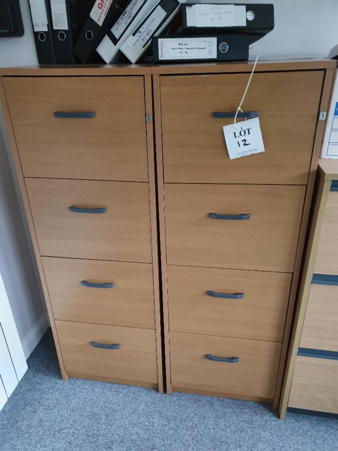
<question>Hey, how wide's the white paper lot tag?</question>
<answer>0.10 m</answer>
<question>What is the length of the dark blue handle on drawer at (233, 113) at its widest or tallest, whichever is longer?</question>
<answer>0.13 m</answer>
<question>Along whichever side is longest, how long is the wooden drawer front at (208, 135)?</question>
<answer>0.44 m</answer>
